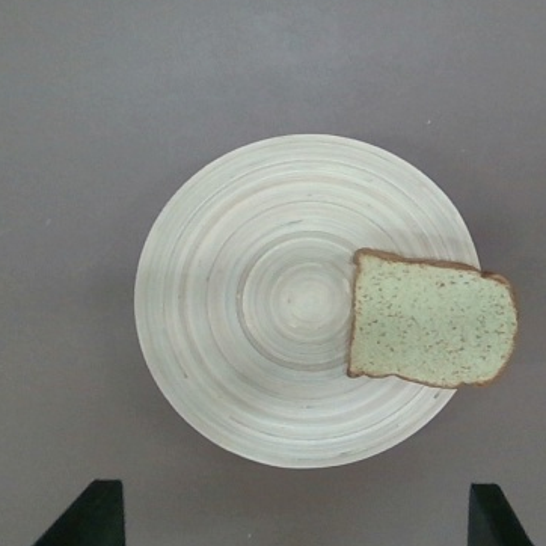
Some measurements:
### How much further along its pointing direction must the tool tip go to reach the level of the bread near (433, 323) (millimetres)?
337 millimetres

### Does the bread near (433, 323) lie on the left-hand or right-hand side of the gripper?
Right

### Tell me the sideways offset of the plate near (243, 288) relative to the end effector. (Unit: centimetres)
Left: 7.3 centimetres

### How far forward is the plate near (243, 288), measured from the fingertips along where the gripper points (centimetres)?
36.1 centimetres

